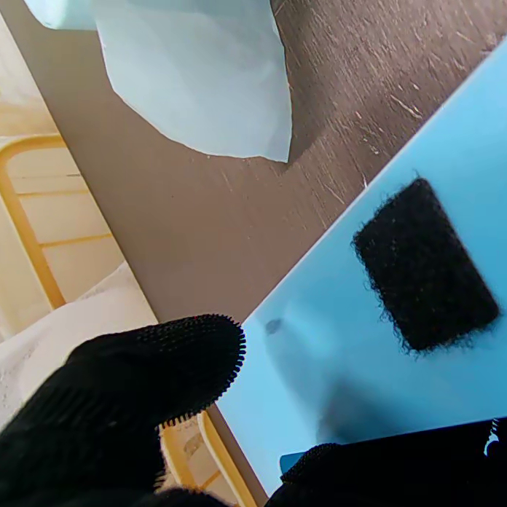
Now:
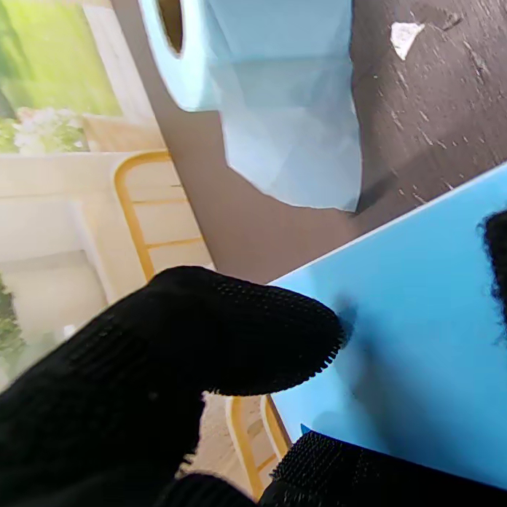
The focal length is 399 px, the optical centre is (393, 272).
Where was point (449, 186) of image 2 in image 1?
[400, 104]
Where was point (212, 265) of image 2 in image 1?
[126, 266]
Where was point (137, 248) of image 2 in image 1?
[27, 249]
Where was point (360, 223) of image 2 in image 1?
[292, 177]
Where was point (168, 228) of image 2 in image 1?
[66, 223]
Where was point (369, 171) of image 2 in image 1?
[300, 110]
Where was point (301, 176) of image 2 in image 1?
[214, 110]
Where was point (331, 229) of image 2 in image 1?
[261, 187]
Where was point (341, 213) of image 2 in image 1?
[269, 163]
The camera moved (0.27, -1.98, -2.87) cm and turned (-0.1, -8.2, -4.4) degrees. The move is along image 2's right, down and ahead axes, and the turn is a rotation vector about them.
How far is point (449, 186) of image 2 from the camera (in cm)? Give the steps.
In image 1: (400, 104)
Lens distortion: small
Corrected for the turn = (400, 104) rotated by (0.1, 8.2, 4.4) degrees = (471, 104)
Parallax in y = 104 - 186 = -82 px
Pixels from centre = 104 - 272 = -168 px
Depth = (focal length × move down - pixels from centre × move ahead) / parallax = (399 × (-1.98) - (-168) × (-2.87)) / (-82) = (-790.02 - 482.16) / (-82) = -1272.18 / (-82) = 15.5 cm
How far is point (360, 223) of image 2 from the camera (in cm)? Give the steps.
In image 1: (292, 177)
Lens distortion: small
Corrected for the turn = (292, 177) rotated by (0.1, 8.2, 4.4) degrees = (358, 173)
Parallax in y = 173 - 223 = -50 px
Pixels from centre = 173 - 272 = -99 px
Depth = (focal length × move down - pixels from centre × move ahead) / parallax = (399 × (-1.98) - (-99) × (-2.87)) / (-50) = (-790.02 - 284.13) / (-50) = -1074.15 / (-50) = 21.5 cm
